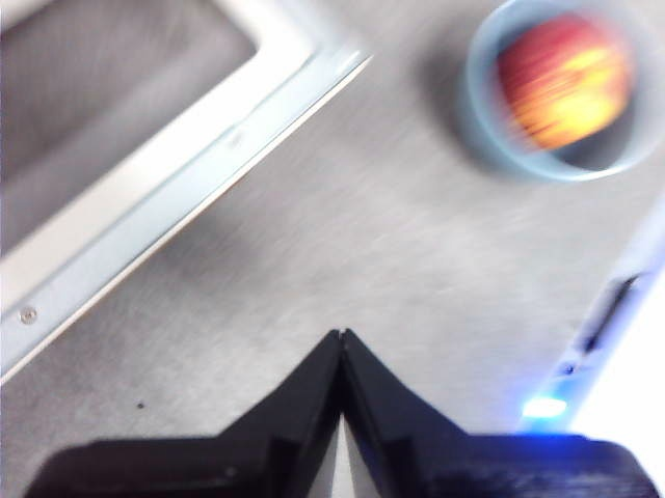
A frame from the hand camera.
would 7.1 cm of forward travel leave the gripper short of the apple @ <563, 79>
Yes.
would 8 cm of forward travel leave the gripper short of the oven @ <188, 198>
Yes.
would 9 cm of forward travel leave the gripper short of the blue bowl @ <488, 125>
Yes.
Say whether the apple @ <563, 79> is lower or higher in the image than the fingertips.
Higher.
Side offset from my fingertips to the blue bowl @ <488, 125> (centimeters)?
right by 8.8
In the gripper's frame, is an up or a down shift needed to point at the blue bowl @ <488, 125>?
up
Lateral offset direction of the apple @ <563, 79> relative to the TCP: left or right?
right
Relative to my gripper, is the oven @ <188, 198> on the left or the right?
left
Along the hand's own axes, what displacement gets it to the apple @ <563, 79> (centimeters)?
right by 12.3; up by 6.8; forward by 17.6
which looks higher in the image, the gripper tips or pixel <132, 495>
The gripper tips.
